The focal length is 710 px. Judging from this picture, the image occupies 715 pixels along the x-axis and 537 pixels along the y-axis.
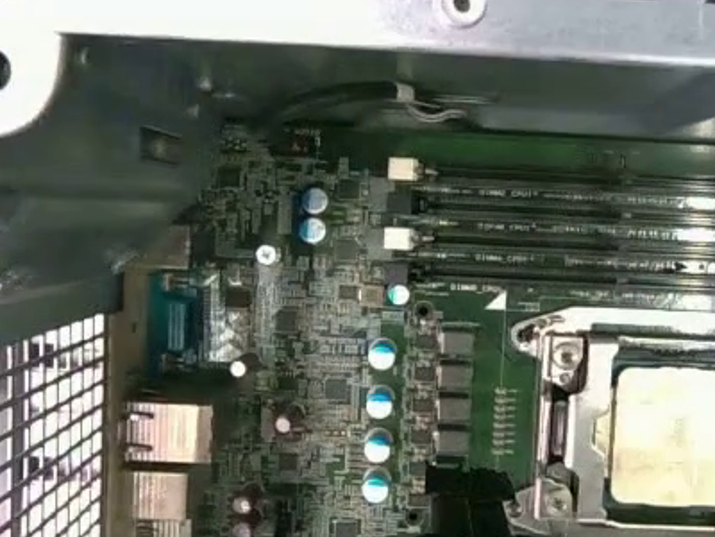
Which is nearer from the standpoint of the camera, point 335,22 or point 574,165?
point 335,22

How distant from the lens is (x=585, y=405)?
21.9cm

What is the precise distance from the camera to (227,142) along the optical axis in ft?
0.750

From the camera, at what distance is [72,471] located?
184 mm

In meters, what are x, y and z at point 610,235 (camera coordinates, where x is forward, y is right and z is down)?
(0.219, 0.081, -0.011)

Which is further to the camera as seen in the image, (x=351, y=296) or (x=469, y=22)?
(x=351, y=296)

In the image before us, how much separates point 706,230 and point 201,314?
0.538 ft

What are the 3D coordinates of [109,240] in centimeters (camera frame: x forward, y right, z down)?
(15.0, -5.0, -0.6)

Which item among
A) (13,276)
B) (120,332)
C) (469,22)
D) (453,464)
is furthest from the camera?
(453,464)

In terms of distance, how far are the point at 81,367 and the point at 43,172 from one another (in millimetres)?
91

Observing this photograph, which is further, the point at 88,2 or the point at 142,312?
the point at 142,312

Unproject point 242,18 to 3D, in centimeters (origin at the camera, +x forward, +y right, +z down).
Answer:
(7.4, -1.2, -2.6)

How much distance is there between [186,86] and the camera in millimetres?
155

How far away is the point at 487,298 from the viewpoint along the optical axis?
22.6cm

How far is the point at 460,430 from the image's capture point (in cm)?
22.4

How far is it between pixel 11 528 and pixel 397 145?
14.3cm

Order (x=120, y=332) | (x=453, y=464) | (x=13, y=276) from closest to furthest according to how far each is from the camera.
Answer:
(x=13, y=276)
(x=120, y=332)
(x=453, y=464)

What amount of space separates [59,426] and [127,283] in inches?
1.79

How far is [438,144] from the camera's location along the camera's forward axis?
0.222 m

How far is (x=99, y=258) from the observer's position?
0.152 meters

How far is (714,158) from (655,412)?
0.271ft

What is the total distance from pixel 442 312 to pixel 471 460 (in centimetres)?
4.9

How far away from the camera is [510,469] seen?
23.0 cm
